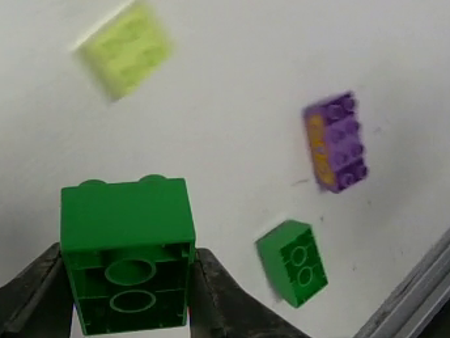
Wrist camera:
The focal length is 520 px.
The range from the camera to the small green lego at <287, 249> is 33.4 centimeters.
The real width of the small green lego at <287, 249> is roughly 3.8 centimeters.
